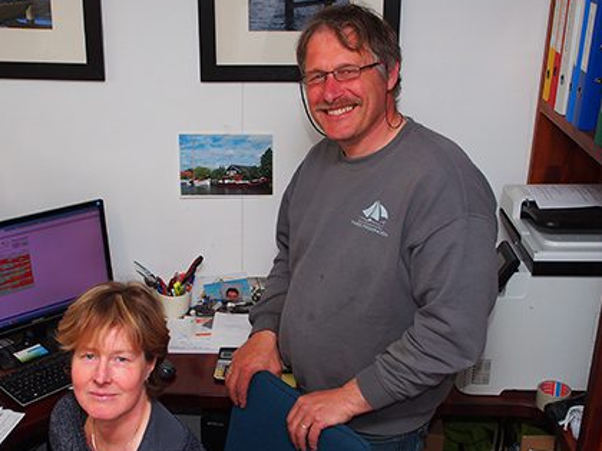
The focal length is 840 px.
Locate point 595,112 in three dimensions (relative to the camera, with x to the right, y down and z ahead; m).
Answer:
(0.74, -0.28, 2.17)

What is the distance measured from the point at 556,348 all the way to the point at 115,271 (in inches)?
56.7

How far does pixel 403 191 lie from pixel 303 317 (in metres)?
0.38

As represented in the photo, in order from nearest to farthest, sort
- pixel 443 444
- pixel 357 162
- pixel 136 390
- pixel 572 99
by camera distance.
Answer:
pixel 136 390 → pixel 357 162 → pixel 572 99 → pixel 443 444

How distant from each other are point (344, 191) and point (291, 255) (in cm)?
26

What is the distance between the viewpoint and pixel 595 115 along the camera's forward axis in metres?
2.17

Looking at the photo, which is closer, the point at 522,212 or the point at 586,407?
the point at 586,407

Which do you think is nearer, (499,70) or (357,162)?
(357,162)

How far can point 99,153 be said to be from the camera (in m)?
2.71

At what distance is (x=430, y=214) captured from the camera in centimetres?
172

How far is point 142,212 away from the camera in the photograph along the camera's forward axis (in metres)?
2.77

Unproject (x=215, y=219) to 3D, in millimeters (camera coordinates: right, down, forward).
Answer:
(-283, -19, 2788)

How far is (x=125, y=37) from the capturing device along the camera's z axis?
2589mm

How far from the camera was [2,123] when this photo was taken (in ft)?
8.76

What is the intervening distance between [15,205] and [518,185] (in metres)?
1.62

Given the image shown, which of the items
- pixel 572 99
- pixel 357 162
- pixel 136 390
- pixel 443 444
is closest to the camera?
pixel 136 390

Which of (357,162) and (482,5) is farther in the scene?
(482,5)

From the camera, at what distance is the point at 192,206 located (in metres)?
2.77

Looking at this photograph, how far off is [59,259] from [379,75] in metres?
1.17

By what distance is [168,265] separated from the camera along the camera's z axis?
284 centimetres

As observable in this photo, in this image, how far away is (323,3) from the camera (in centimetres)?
254

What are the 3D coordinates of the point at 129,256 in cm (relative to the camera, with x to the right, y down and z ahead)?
(-58, 11, 282)

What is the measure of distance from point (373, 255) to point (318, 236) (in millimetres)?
157
